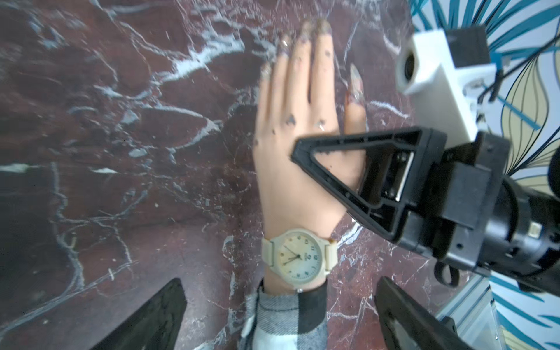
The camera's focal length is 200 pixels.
How far ahead of the fingertips is the watch at (298,257), measured along the gripper's pointing direction? Reply in plain English.
=> Roughly 1.4 in ahead of the tips.
Quick one: lateral offset from the jaws to the watch at (298,257)? Reply in plain English.
=> Approximately 0.5 in right.
